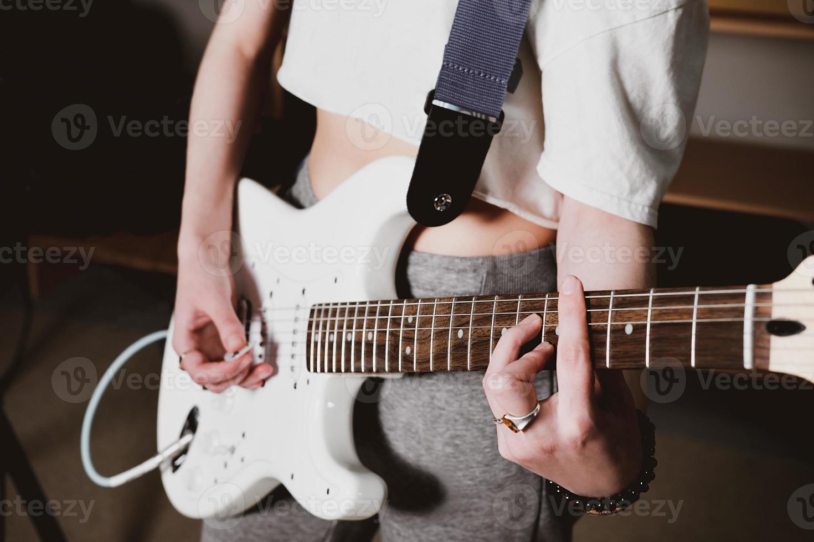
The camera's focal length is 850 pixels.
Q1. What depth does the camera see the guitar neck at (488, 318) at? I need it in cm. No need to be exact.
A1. 55

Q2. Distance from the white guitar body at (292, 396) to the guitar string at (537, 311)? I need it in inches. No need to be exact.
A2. 10

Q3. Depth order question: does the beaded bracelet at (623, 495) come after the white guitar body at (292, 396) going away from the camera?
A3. no

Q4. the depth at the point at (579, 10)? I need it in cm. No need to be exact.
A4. 52

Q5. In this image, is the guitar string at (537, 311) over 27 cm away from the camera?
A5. yes

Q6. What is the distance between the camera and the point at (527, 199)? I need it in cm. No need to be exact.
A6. 58

